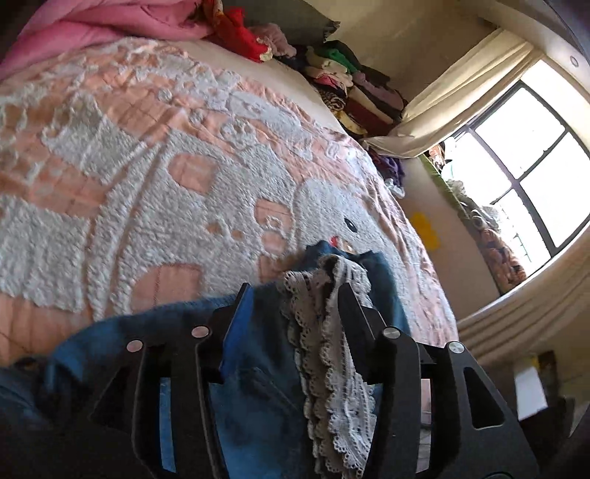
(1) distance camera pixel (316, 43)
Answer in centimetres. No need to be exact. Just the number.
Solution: 144
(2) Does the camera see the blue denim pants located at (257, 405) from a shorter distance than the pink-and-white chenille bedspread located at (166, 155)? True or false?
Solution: True
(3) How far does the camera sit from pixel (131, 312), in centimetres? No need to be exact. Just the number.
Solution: 10
